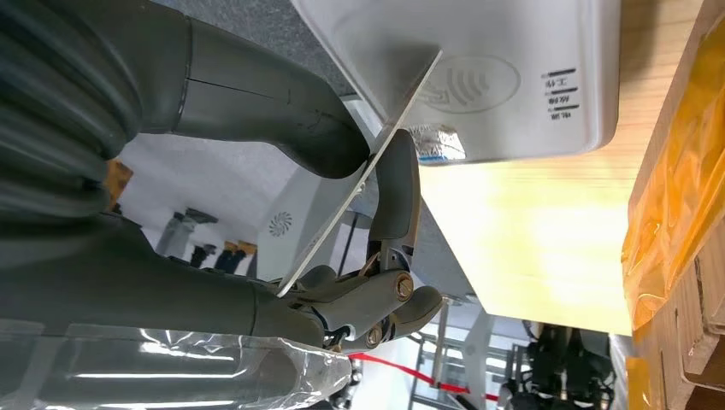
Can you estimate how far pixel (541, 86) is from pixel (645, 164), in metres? About 0.107 m
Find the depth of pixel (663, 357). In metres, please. About 0.134 m
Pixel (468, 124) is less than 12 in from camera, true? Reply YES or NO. YES
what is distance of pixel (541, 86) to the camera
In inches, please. About 4.6 in
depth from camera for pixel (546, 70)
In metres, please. About 0.111 m
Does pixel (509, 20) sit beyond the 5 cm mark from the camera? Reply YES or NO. YES
